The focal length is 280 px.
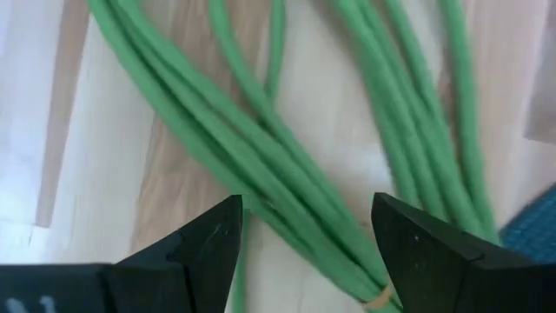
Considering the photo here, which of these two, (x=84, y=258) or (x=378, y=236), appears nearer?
(x=378, y=236)

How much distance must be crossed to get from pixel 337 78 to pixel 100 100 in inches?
4.70

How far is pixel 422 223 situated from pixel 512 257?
2.1 centimetres

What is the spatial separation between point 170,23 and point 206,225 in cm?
11.3

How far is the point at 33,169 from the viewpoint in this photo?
145 millimetres

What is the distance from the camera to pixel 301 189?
0.13 metres

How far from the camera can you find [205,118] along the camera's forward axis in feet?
0.43

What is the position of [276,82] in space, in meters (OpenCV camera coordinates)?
(-0.002, -0.036, 0.137)

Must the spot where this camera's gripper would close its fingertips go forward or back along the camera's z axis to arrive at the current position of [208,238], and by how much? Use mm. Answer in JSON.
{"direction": "back", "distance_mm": 39}

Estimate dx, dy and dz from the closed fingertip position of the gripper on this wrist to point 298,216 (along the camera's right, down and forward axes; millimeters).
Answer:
(-2, 8, 20)

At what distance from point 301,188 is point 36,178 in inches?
5.36

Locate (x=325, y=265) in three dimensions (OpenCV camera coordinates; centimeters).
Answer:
(2.1, 4.9, 12.9)

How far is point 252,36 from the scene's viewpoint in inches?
5.45

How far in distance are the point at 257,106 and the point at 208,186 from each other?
4.6 cm

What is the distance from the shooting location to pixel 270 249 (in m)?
0.14

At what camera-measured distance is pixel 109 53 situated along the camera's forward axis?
0.14 m

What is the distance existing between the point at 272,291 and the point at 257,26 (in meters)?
0.13

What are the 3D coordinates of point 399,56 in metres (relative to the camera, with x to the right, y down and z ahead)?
(0.057, -0.048, 0.134)

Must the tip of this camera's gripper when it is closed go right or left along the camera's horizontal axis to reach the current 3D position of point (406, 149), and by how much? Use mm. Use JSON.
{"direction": "right", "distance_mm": 47}

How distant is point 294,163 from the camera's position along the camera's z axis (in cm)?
13.0

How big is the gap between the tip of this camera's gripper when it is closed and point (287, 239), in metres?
0.03

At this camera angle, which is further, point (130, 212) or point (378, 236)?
point (130, 212)

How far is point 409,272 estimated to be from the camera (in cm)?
8.1

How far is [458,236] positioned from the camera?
70 millimetres
